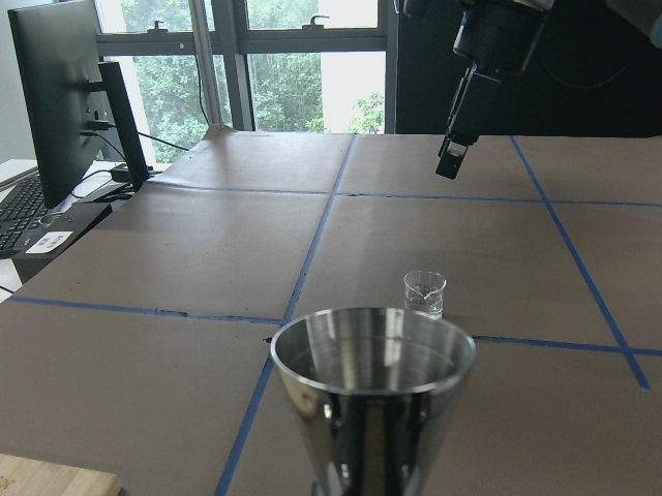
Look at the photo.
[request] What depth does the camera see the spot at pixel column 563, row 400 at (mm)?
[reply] Close to 487 millimetres.
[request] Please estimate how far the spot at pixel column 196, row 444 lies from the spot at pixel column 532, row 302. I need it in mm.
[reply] They're about 444 millimetres apart.
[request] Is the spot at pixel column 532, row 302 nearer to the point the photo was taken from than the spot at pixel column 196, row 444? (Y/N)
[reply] N.
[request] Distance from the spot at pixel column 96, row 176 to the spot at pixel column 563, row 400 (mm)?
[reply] The distance is about 1206 millimetres.
